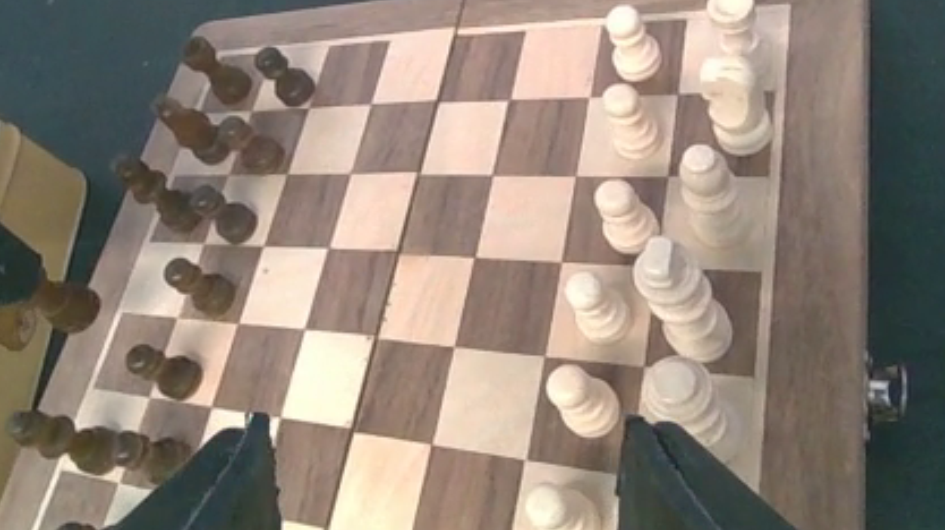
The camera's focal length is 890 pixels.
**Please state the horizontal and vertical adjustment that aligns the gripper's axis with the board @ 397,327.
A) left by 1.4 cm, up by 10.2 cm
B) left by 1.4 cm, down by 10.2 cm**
B

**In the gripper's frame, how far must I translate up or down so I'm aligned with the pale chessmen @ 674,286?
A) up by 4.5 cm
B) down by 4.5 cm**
B

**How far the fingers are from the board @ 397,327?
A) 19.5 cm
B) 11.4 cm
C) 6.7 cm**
A

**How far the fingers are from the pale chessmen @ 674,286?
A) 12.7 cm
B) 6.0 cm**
A

